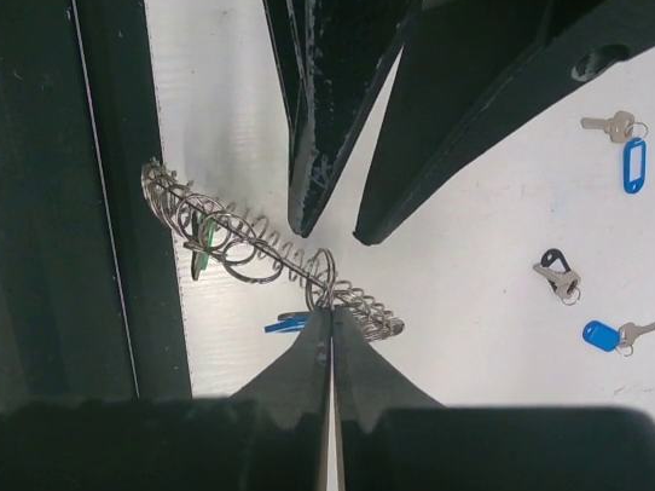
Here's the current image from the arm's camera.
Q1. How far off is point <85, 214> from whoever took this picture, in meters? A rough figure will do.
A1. 0.29 m

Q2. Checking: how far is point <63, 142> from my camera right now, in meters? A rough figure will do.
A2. 0.27 m

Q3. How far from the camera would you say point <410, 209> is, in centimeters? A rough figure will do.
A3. 13 cm

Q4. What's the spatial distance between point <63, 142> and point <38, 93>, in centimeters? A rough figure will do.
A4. 3 cm

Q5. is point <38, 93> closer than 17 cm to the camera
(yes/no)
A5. No

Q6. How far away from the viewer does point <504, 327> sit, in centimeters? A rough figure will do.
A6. 40 cm

